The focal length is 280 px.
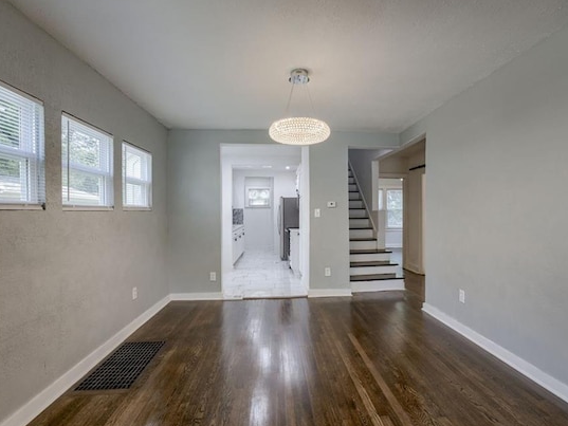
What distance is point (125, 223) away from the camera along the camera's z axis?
2.90 meters

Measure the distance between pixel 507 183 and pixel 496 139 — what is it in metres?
0.41

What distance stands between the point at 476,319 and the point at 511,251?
0.79 m

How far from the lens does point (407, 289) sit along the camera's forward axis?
4336 mm

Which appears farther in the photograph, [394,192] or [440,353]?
[394,192]

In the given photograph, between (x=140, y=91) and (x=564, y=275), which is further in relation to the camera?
(x=140, y=91)

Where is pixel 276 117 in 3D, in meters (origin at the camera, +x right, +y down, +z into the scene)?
(-0.08, -1.19, 3.49)

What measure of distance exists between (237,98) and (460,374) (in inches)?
124

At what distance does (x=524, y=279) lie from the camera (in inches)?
79.4

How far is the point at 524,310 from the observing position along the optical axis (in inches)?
79.1

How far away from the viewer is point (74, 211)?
2185 mm

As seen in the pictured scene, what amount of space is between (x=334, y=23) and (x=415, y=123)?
2.37 meters

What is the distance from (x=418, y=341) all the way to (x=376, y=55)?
254cm

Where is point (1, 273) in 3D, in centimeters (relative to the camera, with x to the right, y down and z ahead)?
(-153, 33, 160)

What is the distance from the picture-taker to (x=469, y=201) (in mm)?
2635

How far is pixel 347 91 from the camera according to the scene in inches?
106

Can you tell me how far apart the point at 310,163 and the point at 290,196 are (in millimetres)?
4419

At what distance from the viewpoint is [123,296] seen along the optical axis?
2831 mm

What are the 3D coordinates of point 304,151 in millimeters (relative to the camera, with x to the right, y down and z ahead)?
(314, -921, 4158)

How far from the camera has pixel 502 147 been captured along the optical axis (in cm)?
222

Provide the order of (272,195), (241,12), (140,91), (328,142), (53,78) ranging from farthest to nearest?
(272,195), (328,142), (140,91), (53,78), (241,12)

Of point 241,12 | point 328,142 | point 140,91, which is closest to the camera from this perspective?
point 241,12

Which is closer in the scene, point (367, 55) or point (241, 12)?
point (241, 12)
